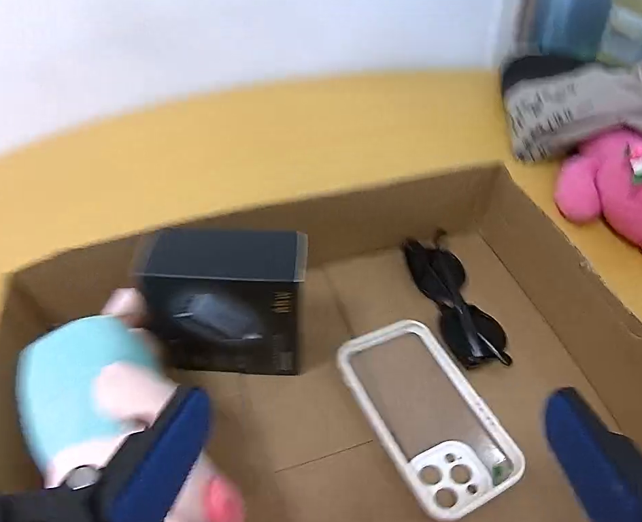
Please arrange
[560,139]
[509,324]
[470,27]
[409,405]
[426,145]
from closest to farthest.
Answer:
1. [409,405]
2. [509,324]
3. [560,139]
4. [426,145]
5. [470,27]

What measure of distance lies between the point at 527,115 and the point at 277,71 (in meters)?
0.48

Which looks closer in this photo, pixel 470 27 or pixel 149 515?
pixel 149 515

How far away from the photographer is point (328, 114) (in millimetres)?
603

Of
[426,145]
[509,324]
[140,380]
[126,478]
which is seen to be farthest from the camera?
[426,145]

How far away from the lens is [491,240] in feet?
1.21

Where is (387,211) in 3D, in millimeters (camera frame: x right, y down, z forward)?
(55, -42, 347)

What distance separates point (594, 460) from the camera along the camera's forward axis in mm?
69

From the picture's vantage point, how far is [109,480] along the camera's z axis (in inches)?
2.71

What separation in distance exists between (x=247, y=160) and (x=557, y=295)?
1.257 feet

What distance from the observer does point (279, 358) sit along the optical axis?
0.27 meters

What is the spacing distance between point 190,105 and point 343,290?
0.49 metres

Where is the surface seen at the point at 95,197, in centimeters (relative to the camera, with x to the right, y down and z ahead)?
(-28.3, -7.9, 46.4)

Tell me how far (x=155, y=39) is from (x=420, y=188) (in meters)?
0.58

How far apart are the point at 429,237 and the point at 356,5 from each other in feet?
1.94

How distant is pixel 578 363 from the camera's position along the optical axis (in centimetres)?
28.0

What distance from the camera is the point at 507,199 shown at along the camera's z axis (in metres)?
0.33

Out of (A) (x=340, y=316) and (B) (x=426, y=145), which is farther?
(B) (x=426, y=145)

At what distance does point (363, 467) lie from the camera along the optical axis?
0.24 meters

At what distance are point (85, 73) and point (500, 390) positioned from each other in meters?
0.78

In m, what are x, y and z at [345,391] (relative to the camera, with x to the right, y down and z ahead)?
(0.015, 0.089, 0.277)

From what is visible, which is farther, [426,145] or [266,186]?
[426,145]

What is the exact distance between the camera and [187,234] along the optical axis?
250mm
